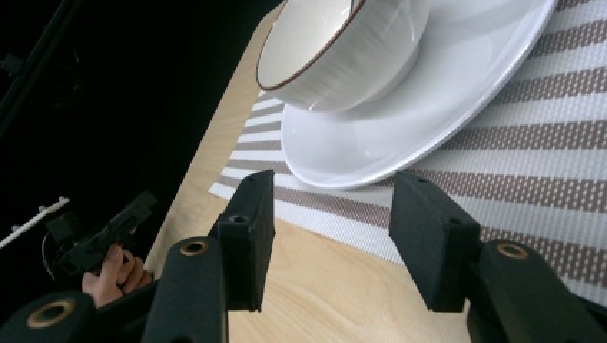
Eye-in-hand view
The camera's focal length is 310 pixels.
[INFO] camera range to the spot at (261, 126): 0.360m
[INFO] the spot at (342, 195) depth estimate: 0.198m
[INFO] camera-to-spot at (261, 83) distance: 0.196m
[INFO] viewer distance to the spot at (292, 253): 0.216m
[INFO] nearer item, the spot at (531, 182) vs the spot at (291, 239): the spot at (531, 182)
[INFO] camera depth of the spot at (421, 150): 0.141m
